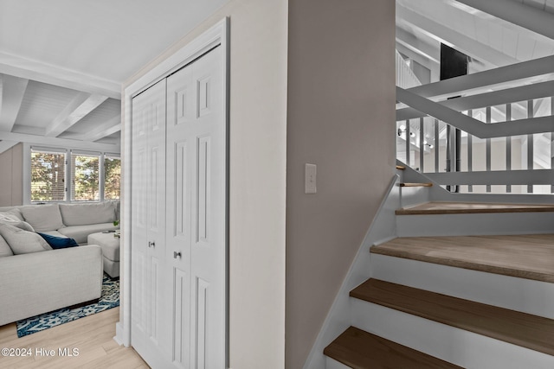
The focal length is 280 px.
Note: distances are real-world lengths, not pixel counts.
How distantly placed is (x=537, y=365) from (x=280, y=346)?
2.80ft

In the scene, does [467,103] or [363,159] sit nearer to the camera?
[363,159]

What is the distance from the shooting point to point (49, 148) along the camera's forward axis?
22.3ft

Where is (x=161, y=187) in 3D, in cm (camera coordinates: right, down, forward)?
(-78, 2, 186)

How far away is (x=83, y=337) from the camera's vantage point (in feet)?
7.63

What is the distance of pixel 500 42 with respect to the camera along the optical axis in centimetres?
309

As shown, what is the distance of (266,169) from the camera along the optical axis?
110 cm

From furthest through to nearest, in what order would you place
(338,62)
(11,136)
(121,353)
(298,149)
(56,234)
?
(11,136) > (56,234) > (121,353) > (338,62) > (298,149)

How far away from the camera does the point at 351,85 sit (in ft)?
4.54

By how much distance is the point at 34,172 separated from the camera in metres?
6.61

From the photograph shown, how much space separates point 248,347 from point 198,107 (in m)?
1.23

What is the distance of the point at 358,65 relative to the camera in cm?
145

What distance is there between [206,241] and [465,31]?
3.69 metres

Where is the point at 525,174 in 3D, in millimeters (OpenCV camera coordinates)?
(1948, -75, 2164)

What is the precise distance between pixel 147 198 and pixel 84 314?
5.51 feet

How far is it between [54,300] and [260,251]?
9.12 ft

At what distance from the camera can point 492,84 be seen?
232 centimetres

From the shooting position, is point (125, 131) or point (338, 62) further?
point (125, 131)

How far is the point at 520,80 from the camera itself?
7.47 ft

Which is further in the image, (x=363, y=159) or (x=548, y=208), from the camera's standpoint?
(x=548, y=208)

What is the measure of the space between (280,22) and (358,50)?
0.59m

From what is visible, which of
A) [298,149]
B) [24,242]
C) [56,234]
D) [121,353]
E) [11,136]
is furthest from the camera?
[11,136]

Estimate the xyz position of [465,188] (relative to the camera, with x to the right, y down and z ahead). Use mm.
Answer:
(2865, 66, 4191)
